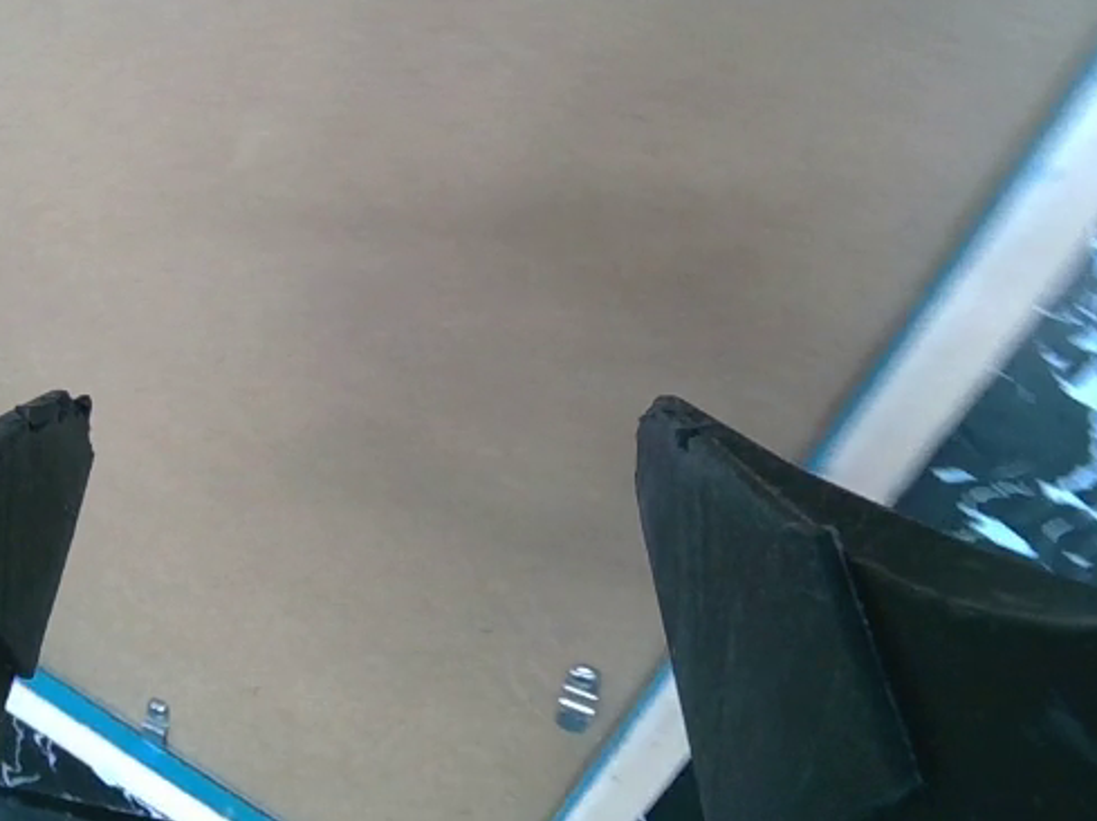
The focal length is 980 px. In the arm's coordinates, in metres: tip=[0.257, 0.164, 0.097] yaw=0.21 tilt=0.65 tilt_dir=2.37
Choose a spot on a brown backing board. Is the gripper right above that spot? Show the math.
Brown backing board: pixel (373, 111)
Going straight down, the gripper lands at: (501, 273)
Error right in the image ≈ -0.030 m
Error up in the image ≈ 0.034 m
Image right, in the arm's axes = (cos(yaw), sin(yaw)) = (cos(0.21), sin(0.21)) = (0.978, 0.208)
Image up, in the arm's axes = (-sin(yaw), cos(yaw)) = (-0.208, 0.978)
Move = error right × image right + error up × image up = -0.030 × (0.978, 0.208) + 0.034 × (-0.208, 0.978) = (-0.036, 0.027) m
New position = tip + move = (0.257, 0.164) + (-0.036, 0.027) = (0.221, 0.191) m
Distance to move = √((-0.036)² + 0.027²) = 0.045 m
Lined up (within 0.02 m)? 0.045 ≥ 0.02, so no
